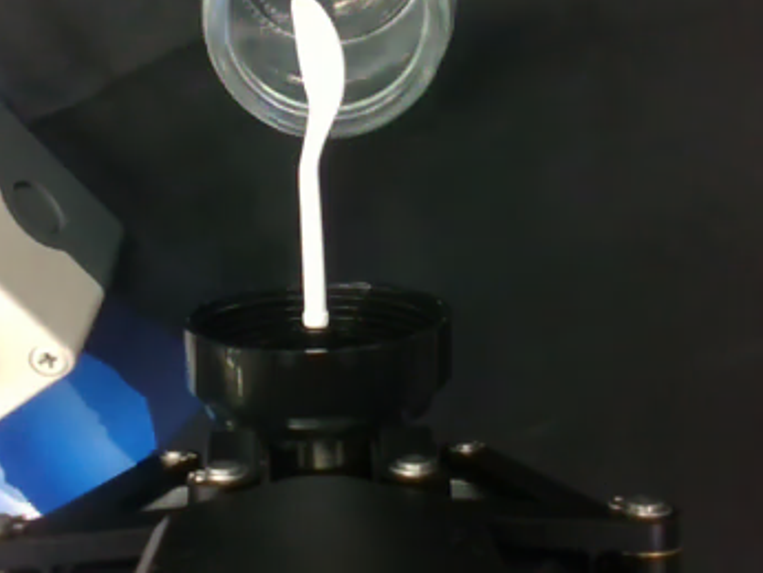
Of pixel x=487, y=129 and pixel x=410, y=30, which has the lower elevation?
Pixel x=487, y=129
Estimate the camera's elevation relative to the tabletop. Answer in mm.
Approx. 329 mm
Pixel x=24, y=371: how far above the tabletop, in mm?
Approx. 83 mm
